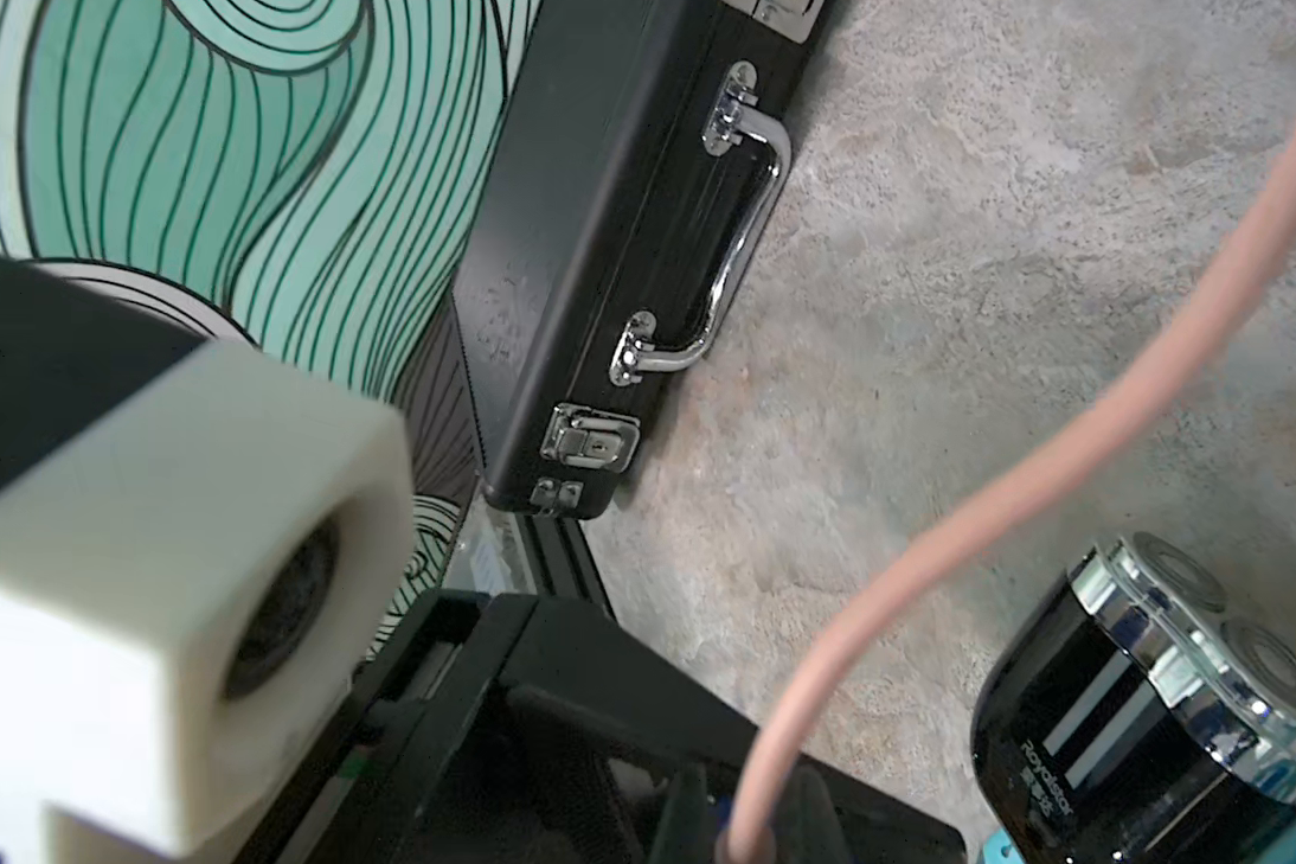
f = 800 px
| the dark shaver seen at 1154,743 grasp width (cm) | 6.8 |
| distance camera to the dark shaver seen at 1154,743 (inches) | 6.0 |
